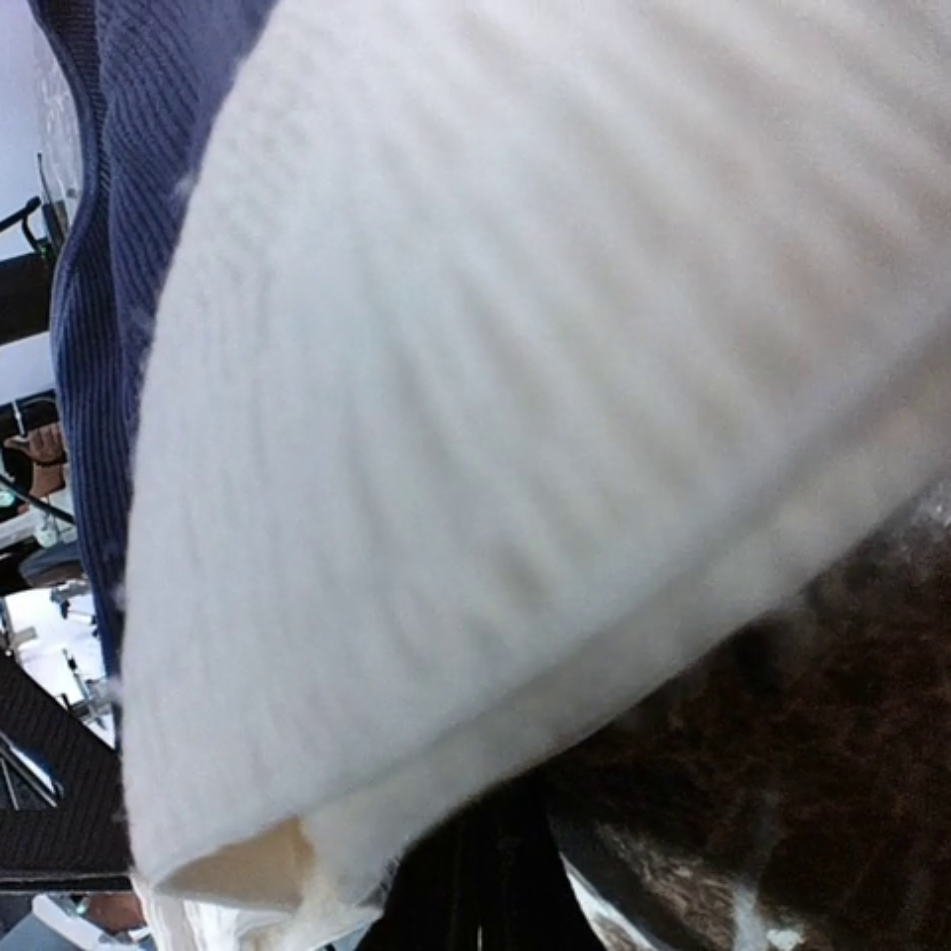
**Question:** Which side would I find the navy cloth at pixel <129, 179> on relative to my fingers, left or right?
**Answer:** Left

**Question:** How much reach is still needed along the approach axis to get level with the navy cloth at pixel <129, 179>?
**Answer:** 0.075m

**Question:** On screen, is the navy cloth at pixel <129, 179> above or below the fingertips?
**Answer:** Above

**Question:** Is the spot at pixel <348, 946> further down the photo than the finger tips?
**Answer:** Yes

